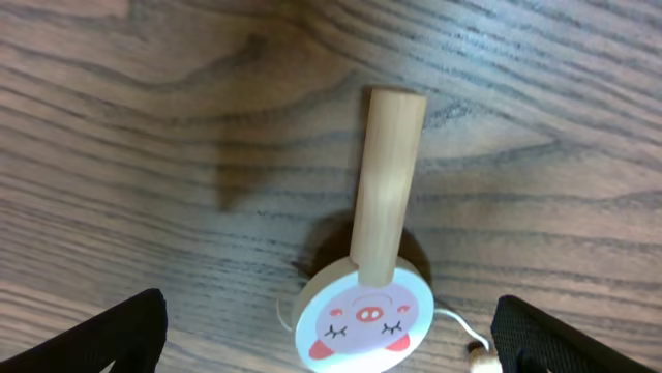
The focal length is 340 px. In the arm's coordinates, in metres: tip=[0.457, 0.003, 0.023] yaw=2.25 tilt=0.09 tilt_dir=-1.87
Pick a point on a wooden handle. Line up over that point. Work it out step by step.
Wooden handle: at (396, 114)
Where the gripper would land: (332, 277)
Offset right in the image ≈ 0.018 m
Offset up in the image ≈ 0.051 m
Image right, in the arm's axes = (cos(yaw), sin(yaw)) = (cos(2.25), sin(2.25)) = (-0.628, 0.778)
Image up, in the arm's axes = (-sin(yaw), cos(yaw)) = (-0.778, -0.628)
Move = offset right * image right + offset up * image up = 0.018 * (-0.628, 0.778) + 0.051 * (-0.778, -0.628) = (-0.051, -0.018) m
Goal = tip + move = (0.457, 0.003) + (-0.051, -0.018) = (0.406, -0.015) m
Length of the move = sqrt((-0.051)^2 + (-0.018)^2) = 0.054 m
Lined up before moving (within 0.02 m)? 0.054 >= 0.02, so no
